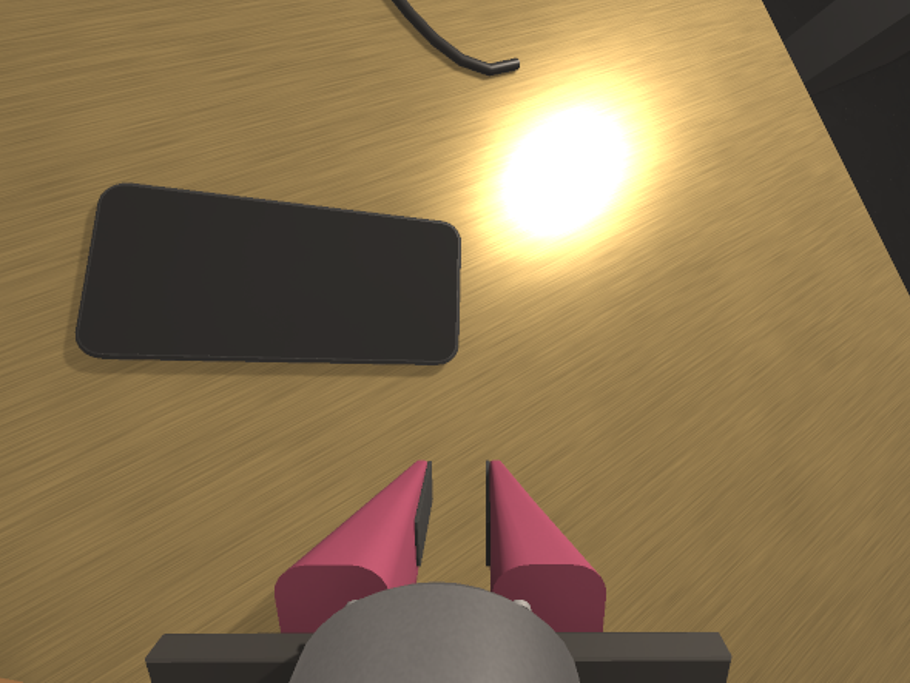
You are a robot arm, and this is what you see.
Query: How far is the spot at pixel (793, 99) beyond where the jaws currently end, along the gripper axis? I need it in metres. Reply in plain English.
Result: Around 0.192 metres to go.
Query: In order to align with the phone at (266, 281), should the arm translate left or right? Reply in plain English.
Result: From what I can see, left.
Query: If I wanted my jaws lined up with the spot at pixel (793, 99), how far would I slide sideways? I need it in metres. Reply in plain English.
Result: 0.236 metres to the right, more or less.
